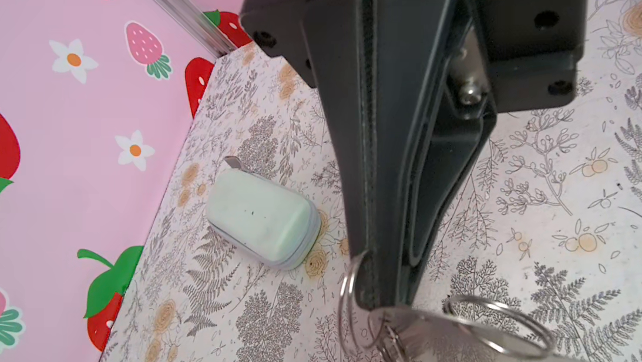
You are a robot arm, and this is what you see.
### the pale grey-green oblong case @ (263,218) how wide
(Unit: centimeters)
7.2 cm

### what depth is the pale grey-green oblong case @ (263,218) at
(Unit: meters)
0.407 m

